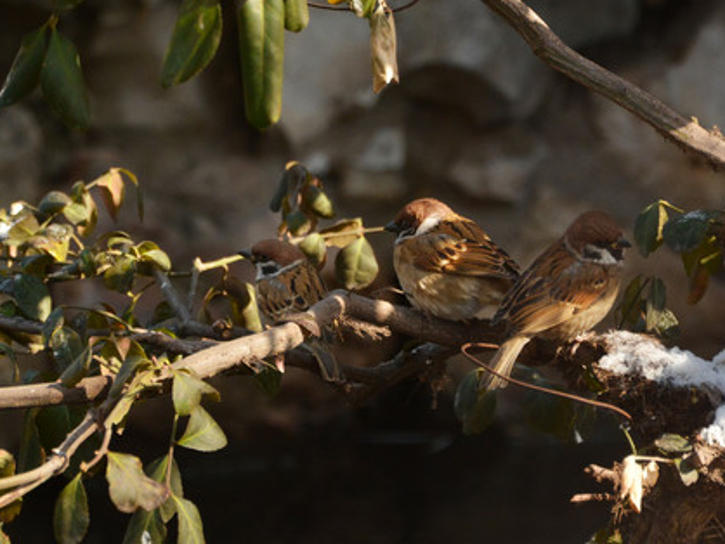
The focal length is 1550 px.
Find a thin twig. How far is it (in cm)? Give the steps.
Pixel: (536, 387)
Edge pixels: (460, 350), (630, 420)
Size in the image = sqrt((630 - 460)^2 + (420 - 350)^2) = 184 px
Actual size ≈ 11.6 cm
Distance = focal length * actual size / size in the image = 1550 * 11.6 / 184 = 97.7 cm
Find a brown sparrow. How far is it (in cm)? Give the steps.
Pixel: (561, 290)
Edge pixels: (481, 387), (618, 226)
Size in the image = sqrt((618 - 481)^2 + (387 - 226)^2) = 211 px
Actual size ≈ 14.2 cm
Distance = focal length * actual size / size in the image = 1550 * 14.2 / 211 = 104.3 cm
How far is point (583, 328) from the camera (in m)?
1.04
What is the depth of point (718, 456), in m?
0.94
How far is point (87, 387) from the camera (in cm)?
84.4
